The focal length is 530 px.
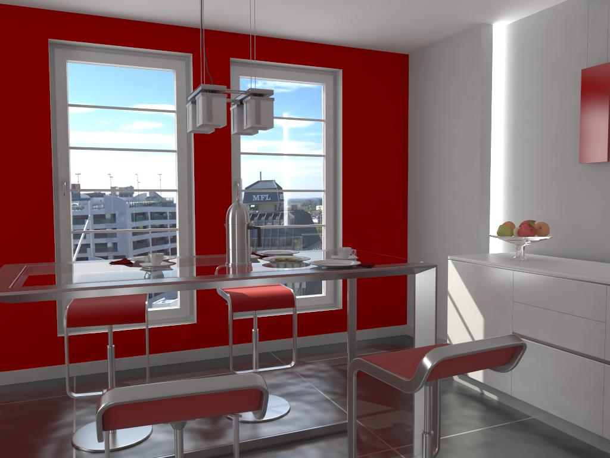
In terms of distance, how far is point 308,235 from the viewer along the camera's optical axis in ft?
15.4

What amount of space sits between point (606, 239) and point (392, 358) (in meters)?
2.24

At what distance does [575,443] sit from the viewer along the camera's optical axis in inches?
108

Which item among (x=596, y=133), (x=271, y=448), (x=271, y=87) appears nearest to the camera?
(x=271, y=448)

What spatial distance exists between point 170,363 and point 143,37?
2.48 meters

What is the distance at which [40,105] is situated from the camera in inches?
145

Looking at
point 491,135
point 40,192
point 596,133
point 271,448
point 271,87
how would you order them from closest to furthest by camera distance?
point 271,448 < point 596,133 < point 40,192 < point 491,135 < point 271,87

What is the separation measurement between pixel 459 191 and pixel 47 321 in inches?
129

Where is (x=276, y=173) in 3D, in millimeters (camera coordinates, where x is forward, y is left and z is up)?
(4531, 248, 473)

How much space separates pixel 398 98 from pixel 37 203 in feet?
10.2

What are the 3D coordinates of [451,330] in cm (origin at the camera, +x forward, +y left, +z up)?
(367, -102, -70)

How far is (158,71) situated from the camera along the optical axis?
4.10 metres

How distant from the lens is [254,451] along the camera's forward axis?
2.68 metres

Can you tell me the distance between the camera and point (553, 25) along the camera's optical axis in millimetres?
3644

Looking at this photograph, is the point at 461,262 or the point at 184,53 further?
the point at 184,53

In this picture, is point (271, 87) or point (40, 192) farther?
point (271, 87)

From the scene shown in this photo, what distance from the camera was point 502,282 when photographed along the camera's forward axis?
3218 mm

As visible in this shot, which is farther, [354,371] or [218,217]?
[218,217]

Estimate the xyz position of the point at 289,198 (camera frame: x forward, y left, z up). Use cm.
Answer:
(459, 14, 26)

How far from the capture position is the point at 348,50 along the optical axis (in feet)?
15.1

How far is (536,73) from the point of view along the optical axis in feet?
12.4

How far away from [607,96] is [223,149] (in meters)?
2.69

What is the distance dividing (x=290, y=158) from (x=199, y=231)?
1.03 metres
